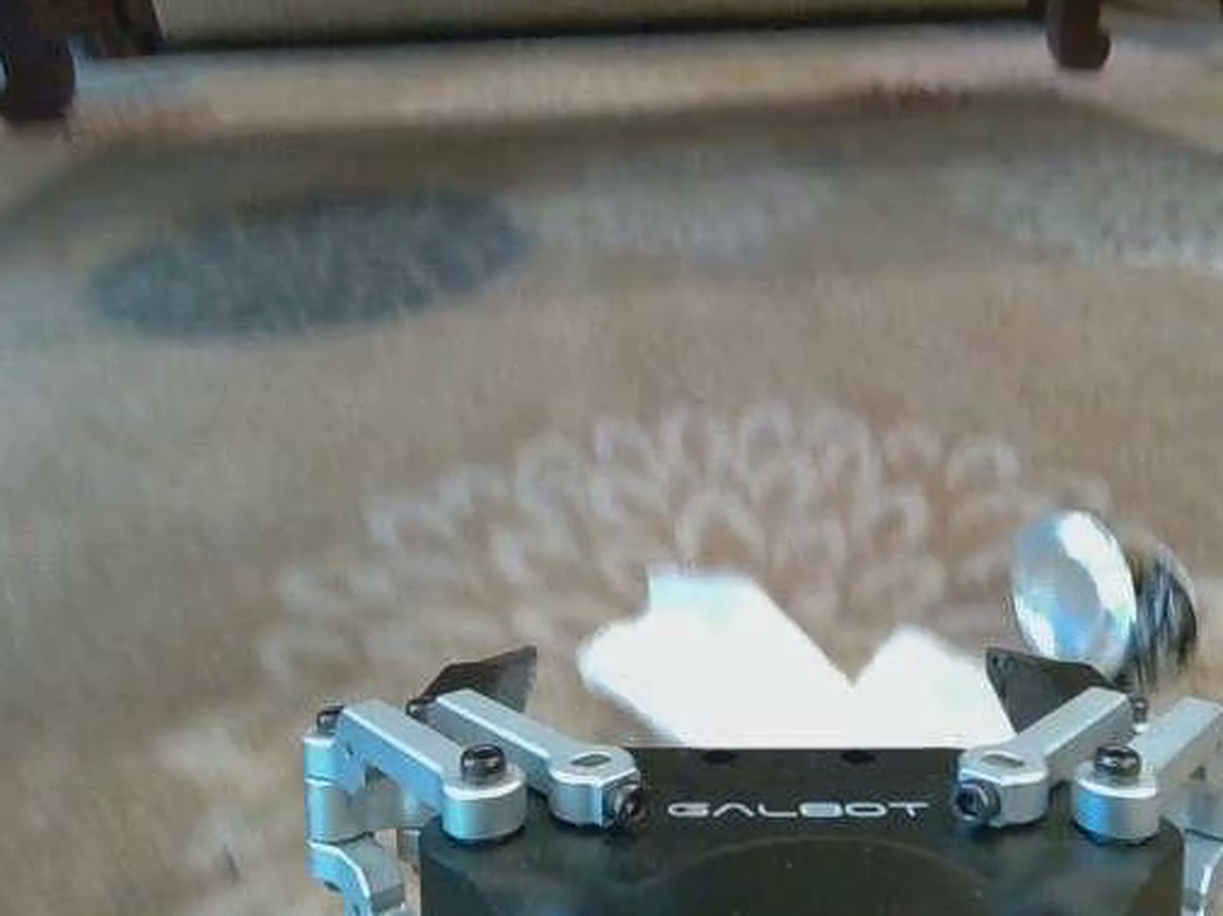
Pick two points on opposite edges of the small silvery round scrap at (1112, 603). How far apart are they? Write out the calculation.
True size ≈ 7.5 cm
Opposite edges: (1011, 562), (1194, 638)
Size in pixels = sqrt((1194 - 1011)^2 + (638 - 562)^2) = 198 px
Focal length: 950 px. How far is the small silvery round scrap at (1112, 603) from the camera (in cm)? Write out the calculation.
Distance = focal length * true size / size in pixels = 950 * 7.5 / 198 = 36.0 cm
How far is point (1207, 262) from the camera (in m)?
0.782
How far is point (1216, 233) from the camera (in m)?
0.846
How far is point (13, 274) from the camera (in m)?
0.809
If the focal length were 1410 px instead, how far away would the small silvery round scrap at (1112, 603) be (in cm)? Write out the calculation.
Distance = focal length * true size / size in pixels = 1410 * 7.5 / 198 = 53.4 cm
